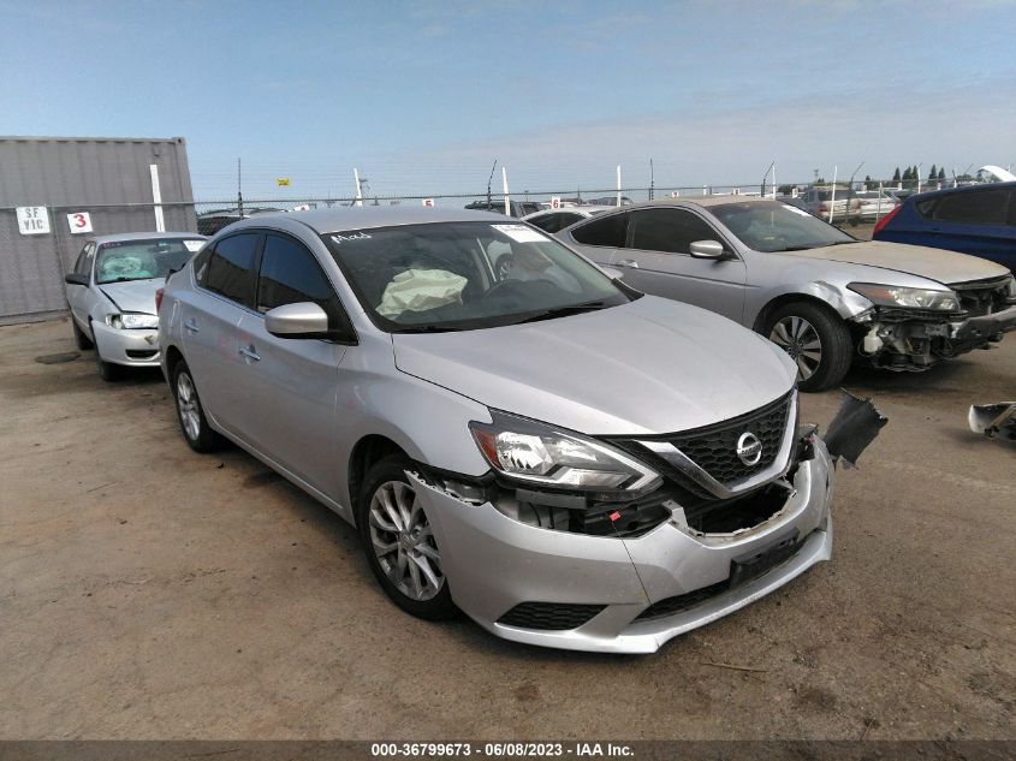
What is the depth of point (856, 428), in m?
3.500
